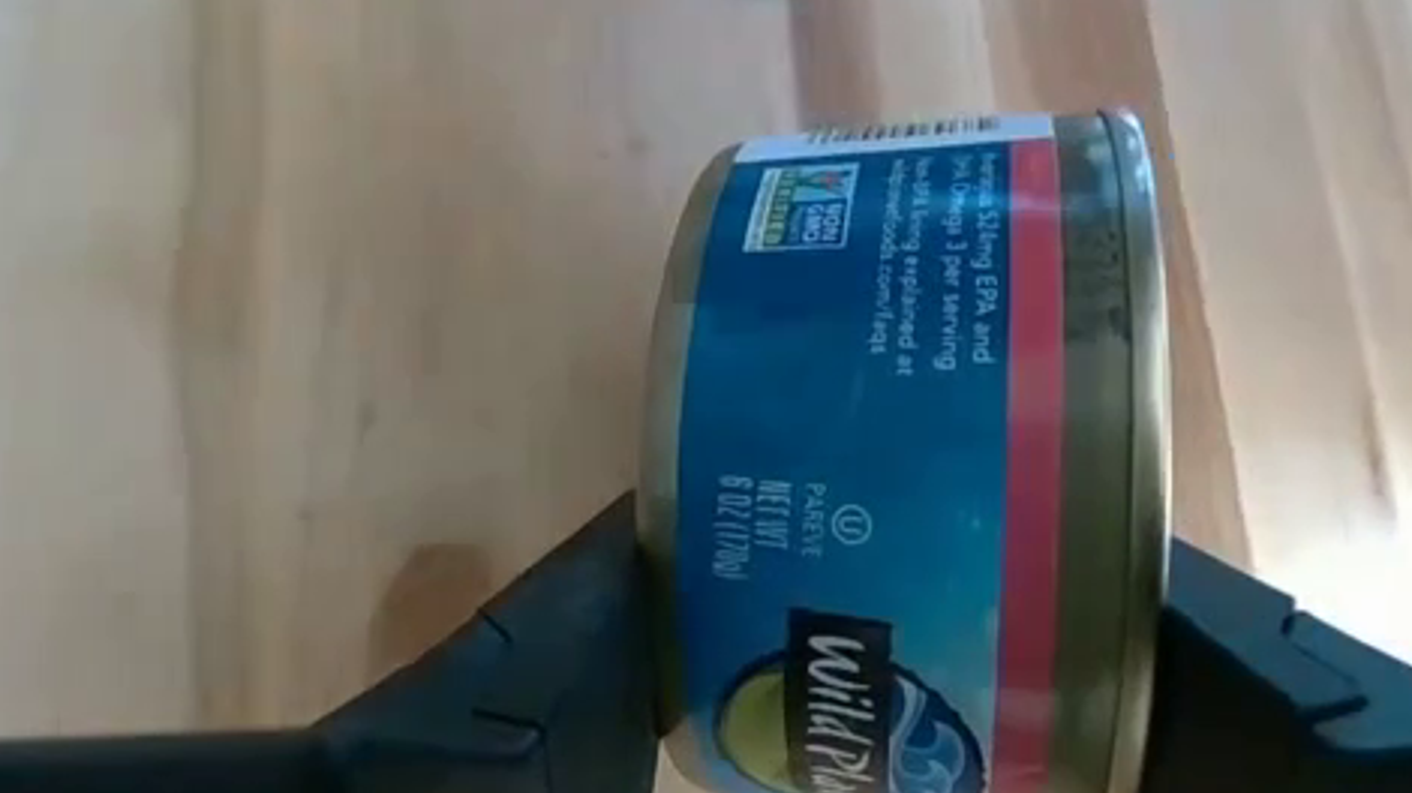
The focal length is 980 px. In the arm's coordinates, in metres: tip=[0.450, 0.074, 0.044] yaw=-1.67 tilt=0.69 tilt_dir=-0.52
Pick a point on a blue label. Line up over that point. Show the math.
Blue label: pixel (842, 404)
Spot straight below the gripper: (875, 530)
Gap right in the image ≈ -0.015 m
Gap up in the image ≈ 0.008 m
Image right, in the arm's axes = (cos(yaw), sin(yaw)) = (cos(-1.67), sin(-1.67)) = (-0.099, -0.995)
Image up, in the arm's axes = (-sin(yaw), cos(yaw)) = (0.995, -0.099)
Move = gap right * image right + gap up * image up = -0.015 * (-0.099, -0.995) + 0.008 * (0.995, -0.099) = (0.009, 0.014) m
Target = tip + move = (0.450, 0.074) + (0.009, 0.014) = (0.459, 0.088) m
Distance to move = sqrt(0.009^2 + 0.014^2) = 0.017 m
Lined up to begin with (within 0.02 m)? 0.017 < 0.02, so yes
